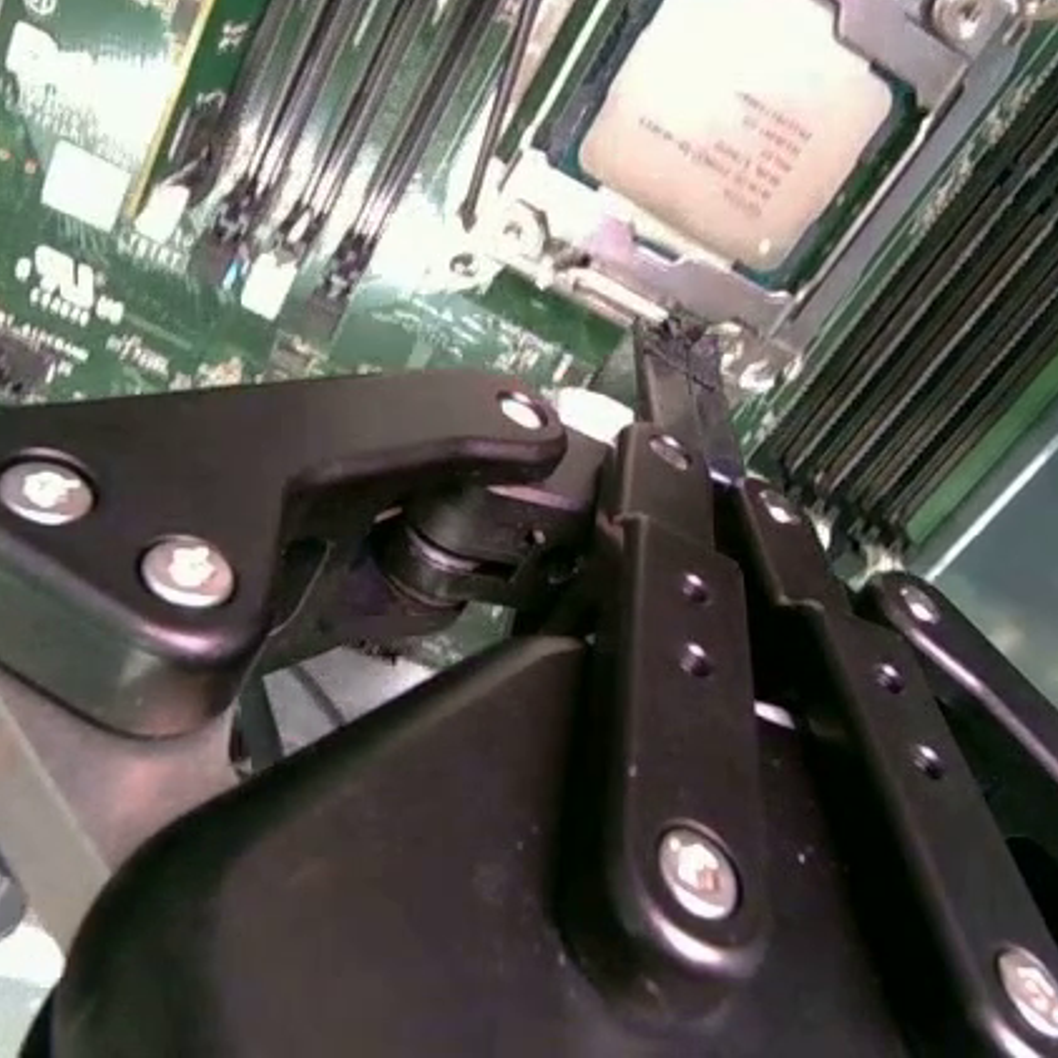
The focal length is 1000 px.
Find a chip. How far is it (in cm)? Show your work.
Location: (737, 121)
Endpoints: (670, 226), (815, 0)
Size in the image = sqrt((815 - 670)^2 + (226 - 0)^2) = 269 px
Actual size ≈ 4.3 cm
Depth = focal length * actual size / size in the image = 1000 * 4.3 / 269 = 16.0 cm
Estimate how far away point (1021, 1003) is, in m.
0.064
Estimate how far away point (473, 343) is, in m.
0.197
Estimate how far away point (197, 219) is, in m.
0.174
